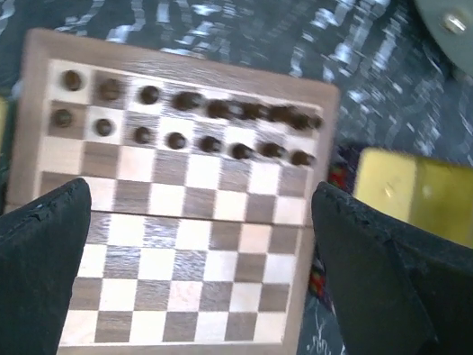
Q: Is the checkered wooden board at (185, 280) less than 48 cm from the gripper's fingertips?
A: yes
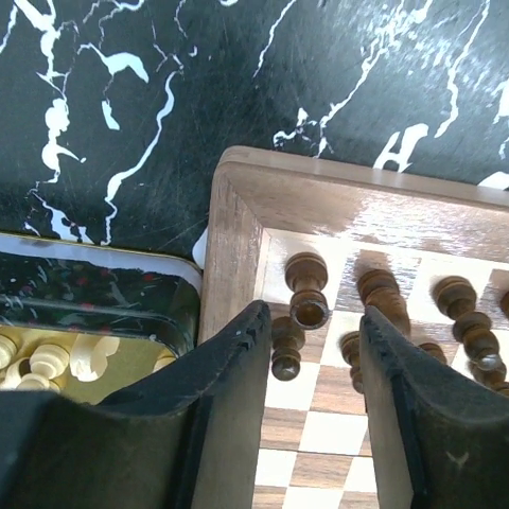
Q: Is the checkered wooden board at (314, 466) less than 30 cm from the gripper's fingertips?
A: yes
